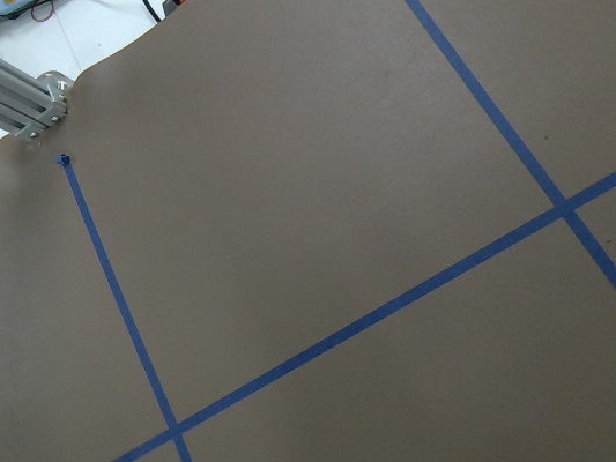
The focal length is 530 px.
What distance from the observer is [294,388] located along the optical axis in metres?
0.471

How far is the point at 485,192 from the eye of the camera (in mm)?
452

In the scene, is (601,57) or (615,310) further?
(601,57)

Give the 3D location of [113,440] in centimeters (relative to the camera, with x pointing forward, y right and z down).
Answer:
(51.6, -19.0, 20.6)

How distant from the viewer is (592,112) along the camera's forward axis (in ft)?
1.440

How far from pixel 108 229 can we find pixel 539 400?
438mm

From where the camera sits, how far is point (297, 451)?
1.510 feet

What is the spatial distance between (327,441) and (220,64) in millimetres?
385

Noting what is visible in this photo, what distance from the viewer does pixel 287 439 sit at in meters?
0.465

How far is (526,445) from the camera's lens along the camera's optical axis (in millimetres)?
409

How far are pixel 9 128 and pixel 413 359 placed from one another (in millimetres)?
493

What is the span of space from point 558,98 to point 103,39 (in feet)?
1.998

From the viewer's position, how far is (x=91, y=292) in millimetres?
556

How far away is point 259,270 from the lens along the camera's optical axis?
19.77 inches

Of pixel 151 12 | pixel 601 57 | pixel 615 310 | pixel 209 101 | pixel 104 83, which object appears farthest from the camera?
pixel 151 12

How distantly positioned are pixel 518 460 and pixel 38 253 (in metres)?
0.515

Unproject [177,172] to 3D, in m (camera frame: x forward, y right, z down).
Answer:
(0.550, -0.136, -0.061)

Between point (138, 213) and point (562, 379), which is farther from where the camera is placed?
point (138, 213)

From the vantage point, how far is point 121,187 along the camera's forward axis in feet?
1.864

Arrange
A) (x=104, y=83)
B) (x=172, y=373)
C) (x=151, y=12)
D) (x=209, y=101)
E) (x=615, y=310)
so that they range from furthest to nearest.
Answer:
(x=151, y=12) → (x=104, y=83) → (x=209, y=101) → (x=172, y=373) → (x=615, y=310)

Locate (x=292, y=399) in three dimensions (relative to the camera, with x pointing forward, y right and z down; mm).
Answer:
(470, -13, 148)

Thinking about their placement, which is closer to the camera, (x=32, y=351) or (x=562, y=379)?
(x=562, y=379)

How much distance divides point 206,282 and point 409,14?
31.9 centimetres
